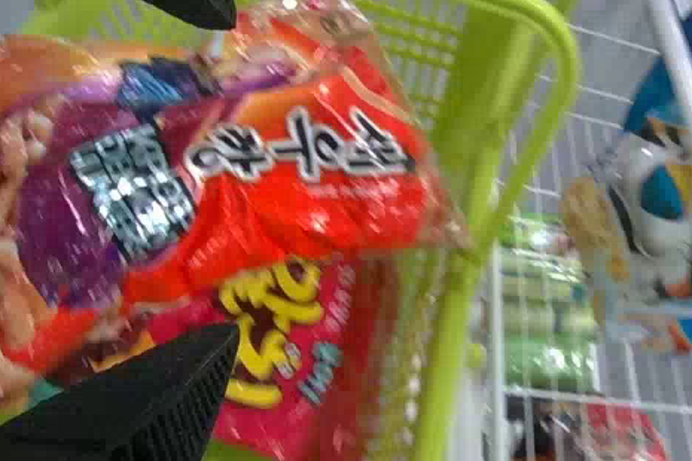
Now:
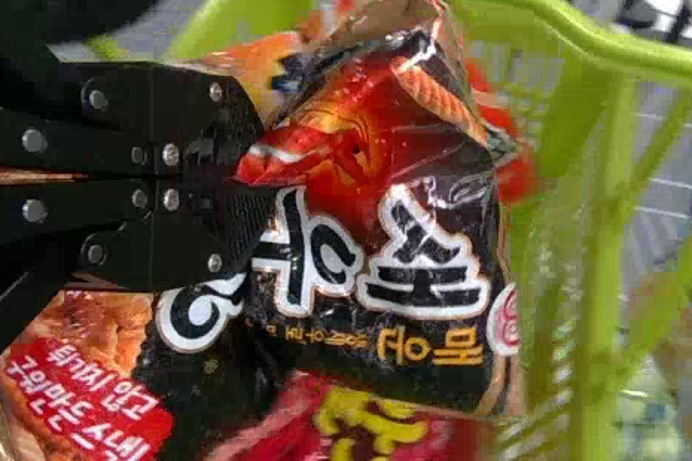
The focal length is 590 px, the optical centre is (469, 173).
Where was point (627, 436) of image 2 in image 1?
[552, 311]
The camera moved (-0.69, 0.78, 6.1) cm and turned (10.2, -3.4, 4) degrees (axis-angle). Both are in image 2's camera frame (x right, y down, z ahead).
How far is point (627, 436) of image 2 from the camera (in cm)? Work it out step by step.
Same point in image 1: (552, 311)
Lens distortion: small
With the camera's turn undone = (552, 311) rotated by (-10.2, 3.4, -4) degrees = (608, 422)
Shift in x = 608 − 627 = -19 px
Pixels from centre = 608 − 469 = 139 px
Depth = (focal length × move right − pixels from centre × move ahead) / shift = (590 × (-0.69) − 139 × 6.1) / (-19) = (-407.1 − 847.9) / (-19) = -1255 / (-19) = 66.1 cm
